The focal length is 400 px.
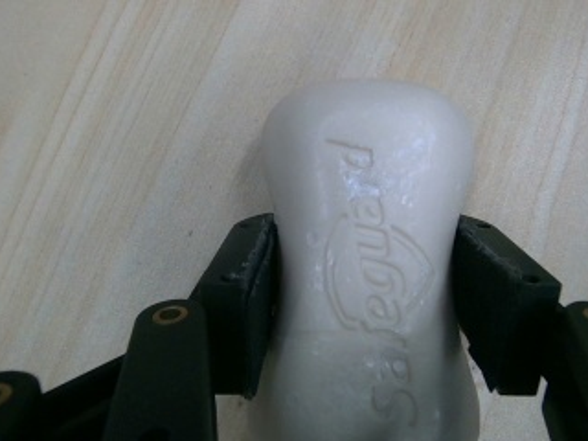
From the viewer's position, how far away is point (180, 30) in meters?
0.126

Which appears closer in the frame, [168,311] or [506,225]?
[168,311]

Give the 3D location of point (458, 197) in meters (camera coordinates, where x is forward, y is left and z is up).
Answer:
(0.079, -0.034, 0.005)

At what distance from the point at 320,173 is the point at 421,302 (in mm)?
30

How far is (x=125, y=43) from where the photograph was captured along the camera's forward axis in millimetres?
126

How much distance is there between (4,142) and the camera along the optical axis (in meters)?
0.125

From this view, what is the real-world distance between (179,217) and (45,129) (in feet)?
0.162

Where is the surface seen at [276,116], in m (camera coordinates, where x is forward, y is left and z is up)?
(0.084, 0.003, 0.022)

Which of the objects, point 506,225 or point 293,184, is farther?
point 506,225

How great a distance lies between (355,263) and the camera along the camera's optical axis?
7.1 cm

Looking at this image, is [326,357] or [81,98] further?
[81,98]

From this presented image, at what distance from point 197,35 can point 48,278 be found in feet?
0.275

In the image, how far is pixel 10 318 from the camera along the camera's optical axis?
11.8cm

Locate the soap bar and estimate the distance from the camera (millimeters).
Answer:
[368,276], 71 millimeters

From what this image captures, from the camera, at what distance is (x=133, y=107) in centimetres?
12.3

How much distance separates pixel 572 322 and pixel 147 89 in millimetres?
123

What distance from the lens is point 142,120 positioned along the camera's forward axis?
0.123 metres

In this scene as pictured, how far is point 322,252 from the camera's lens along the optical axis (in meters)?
0.073
